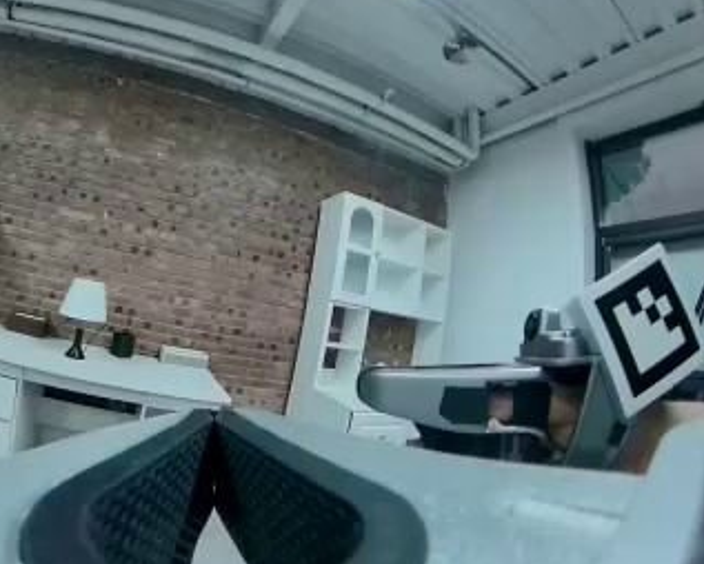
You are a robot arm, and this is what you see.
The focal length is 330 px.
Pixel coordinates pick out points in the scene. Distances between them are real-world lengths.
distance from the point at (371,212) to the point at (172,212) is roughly 1.25 m
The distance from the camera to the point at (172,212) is 1.72 m.
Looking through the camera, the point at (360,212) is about 2.18 m away.
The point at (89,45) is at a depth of 1.36 m.
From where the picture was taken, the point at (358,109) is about 2.24 m away.
